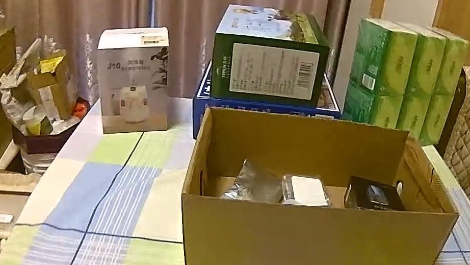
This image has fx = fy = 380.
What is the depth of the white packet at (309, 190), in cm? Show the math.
Real span ≈ 7.2 cm
Edge pixels: (282, 189), (326, 191)
Span in the image = √((326 - 282)² + (191 - 189)²) = 44 px
Depth = focal length × real span / span in the image = 380 × 7.2 / 44 = 62.2 cm
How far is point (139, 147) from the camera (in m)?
0.675
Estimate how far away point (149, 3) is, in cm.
141.9
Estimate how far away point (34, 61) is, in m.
1.043
